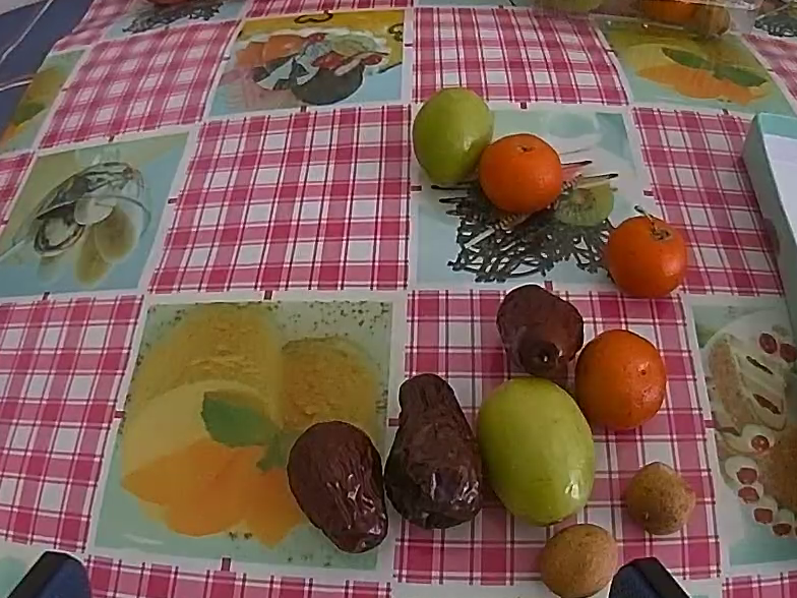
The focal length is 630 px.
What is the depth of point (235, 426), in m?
0.248
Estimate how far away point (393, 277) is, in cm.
27.1
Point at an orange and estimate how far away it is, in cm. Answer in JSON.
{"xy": [618, 367], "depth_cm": 20.5}
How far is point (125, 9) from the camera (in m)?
0.452
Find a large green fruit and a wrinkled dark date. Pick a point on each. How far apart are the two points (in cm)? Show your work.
Large green fruit: pixel (534, 431), depth: about 19.2 cm
Wrinkled dark date: pixel (335, 468), depth: about 20.0 cm
Offset across the image: about 6.4 cm
Depth offset = 20.0 - 19.2 = 0.8 cm
Distance = sqrt(offset across the image^2 + depth offset^2) = sqrt(6.4^2 + 0.8^2) = 6.4 cm
